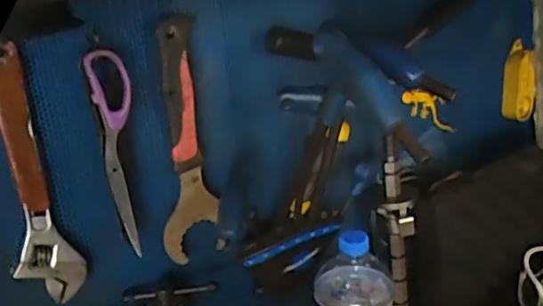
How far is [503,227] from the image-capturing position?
2.560 ft

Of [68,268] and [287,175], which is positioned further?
[287,175]

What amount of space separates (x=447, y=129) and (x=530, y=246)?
8.20 inches

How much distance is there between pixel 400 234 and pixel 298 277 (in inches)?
5.46

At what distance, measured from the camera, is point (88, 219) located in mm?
531

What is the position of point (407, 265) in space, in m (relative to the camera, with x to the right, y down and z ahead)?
(0.183, 0.152, 0.759)

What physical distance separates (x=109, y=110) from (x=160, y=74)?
63 millimetres

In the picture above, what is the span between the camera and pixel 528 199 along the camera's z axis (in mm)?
788

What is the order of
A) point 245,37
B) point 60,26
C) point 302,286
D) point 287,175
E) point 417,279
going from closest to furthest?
point 60,26 → point 245,37 → point 287,175 → point 302,286 → point 417,279

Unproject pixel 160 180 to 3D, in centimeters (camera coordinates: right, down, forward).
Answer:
(-10.8, 2.7, 55.0)

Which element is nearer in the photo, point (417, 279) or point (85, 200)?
point (85, 200)

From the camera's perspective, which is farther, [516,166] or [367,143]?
[516,166]

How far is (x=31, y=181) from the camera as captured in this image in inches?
19.11

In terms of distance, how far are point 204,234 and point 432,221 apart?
0.977ft

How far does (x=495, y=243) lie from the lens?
2.543ft

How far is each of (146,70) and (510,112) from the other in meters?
0.67

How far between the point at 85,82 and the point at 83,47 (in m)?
0.03

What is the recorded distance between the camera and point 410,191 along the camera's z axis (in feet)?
2.36

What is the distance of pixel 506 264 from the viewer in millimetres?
799

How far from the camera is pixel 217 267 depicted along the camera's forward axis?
60.6cm

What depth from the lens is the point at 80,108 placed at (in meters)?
0.51

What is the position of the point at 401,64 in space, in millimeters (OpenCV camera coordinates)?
(114, -77, 492)

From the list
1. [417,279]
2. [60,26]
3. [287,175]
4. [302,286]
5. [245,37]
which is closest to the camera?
[60,26]
